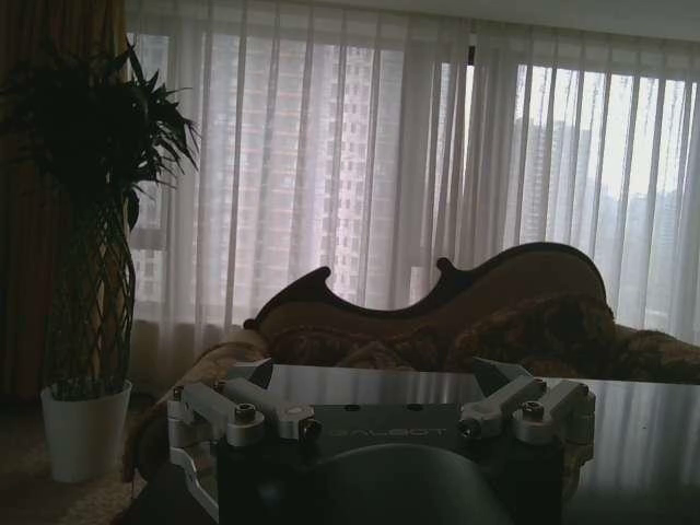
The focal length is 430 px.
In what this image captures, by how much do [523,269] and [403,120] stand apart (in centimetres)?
113.9

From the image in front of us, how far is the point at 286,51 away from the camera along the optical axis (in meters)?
2.441

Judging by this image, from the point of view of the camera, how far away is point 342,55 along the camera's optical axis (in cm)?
246.7

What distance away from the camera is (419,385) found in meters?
0.663

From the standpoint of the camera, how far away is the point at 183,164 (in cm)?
246.0

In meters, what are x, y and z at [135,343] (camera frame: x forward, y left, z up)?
(2.511, 1.264, -0.443)

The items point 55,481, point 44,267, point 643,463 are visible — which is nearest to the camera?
point 643,463

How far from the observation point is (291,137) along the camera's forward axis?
247.1 centimetres

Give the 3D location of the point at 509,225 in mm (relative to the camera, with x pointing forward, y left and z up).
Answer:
(2631, -966, 260)

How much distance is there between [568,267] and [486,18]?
1.440 m

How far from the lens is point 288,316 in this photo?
187.1cm

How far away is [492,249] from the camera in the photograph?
2.592 meters

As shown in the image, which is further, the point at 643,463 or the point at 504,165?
the point at 504,165

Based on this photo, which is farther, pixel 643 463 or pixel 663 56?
pixel 663 56

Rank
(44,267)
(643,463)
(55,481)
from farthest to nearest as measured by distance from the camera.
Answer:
1. (44,267)
2. (55,481)
3. (643,463)

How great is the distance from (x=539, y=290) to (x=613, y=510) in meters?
1.653

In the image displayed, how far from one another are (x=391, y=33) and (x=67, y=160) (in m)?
1.826

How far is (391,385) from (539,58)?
264.4 cm

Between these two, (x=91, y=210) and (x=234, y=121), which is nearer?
(x=91, y=210)

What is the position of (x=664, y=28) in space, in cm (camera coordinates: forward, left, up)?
(229.9, -168.2, 128.6)

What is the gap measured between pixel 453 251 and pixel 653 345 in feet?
3.869

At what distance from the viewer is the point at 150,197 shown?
244.5 centimetres

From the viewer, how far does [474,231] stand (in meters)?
2.603
